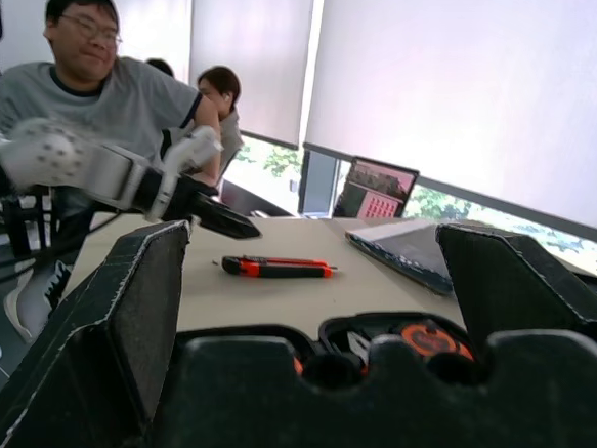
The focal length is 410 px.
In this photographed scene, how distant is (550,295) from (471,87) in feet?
3.24

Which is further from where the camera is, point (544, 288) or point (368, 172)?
point (368, 172)

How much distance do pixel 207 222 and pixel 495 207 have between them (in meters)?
0.66

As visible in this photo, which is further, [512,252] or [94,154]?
[94,154]

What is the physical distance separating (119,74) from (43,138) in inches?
27.73

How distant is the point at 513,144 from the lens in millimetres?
849

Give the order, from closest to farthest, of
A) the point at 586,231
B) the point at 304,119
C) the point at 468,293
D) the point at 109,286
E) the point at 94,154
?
the point at 109,286 < the point at 468,293 < the point at 94,154 < the point at 586,231 < the point at 304,119

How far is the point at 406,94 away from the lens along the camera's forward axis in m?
1.08

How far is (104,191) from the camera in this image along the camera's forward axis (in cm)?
37.1

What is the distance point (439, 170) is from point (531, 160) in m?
0.21

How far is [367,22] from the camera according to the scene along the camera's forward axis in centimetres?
120.0

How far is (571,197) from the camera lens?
75.3cm

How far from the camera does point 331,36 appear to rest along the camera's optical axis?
52.62 inches

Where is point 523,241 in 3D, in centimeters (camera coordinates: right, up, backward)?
(4.2, -0.3, -7.5)

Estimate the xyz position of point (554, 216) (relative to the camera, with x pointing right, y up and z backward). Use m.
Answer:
(0.475, 0.013, -0.757)

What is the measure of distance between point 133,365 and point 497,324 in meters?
0.07

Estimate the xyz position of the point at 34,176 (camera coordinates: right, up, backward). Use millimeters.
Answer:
(-233, 42, -346)

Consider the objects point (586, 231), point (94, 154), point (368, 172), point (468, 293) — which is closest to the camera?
point (468, 293)

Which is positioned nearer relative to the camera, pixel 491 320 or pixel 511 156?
pixel 491 320

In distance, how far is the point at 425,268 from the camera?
55.2cm

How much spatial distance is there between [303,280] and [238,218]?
0.14 m

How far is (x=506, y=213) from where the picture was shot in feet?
2.73

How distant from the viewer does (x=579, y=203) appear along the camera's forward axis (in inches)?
29.22
